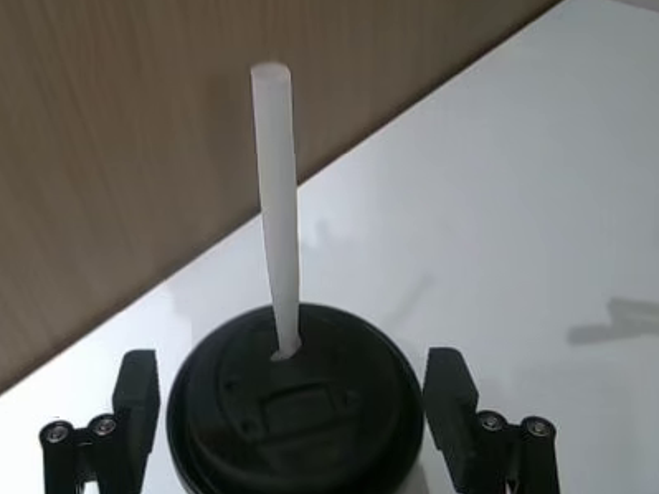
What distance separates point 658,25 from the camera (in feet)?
1.959

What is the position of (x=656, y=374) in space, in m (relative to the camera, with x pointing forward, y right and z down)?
(0.350, 0.167, 0.065)

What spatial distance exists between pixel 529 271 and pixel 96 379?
0.841 feet

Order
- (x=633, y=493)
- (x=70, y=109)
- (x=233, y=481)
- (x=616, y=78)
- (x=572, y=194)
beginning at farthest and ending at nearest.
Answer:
(x=616, y=78) > (x=572, y=194) > (x=633, y=493) > (x=70, y=109) > (x=233, y=481)

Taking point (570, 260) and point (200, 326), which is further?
point (570, 260)

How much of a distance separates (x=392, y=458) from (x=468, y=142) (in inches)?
12.19

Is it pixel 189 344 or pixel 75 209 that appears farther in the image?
pixel 189 344

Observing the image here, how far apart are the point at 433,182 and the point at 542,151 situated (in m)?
0.087

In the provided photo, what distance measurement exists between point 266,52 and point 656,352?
0.266 meters

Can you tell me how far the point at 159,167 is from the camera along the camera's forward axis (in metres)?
0.345

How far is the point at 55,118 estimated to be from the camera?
0.278 meters

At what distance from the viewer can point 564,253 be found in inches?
16.01

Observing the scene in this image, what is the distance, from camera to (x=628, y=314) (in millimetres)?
376

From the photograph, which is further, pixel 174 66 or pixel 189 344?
pixel 189 344

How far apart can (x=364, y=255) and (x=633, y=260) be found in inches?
6.28

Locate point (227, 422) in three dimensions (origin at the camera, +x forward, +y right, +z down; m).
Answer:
(0.212, -0.034, 0.057)

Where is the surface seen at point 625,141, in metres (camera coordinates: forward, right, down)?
(0.485, 0.211, -0.076)

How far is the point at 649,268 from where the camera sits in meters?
0.399

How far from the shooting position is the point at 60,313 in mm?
340

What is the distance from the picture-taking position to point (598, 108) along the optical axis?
0.512m

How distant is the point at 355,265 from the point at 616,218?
0.171 m

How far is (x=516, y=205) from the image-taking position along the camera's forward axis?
436 mm

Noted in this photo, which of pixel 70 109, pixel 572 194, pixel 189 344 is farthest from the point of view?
pixel 572 194
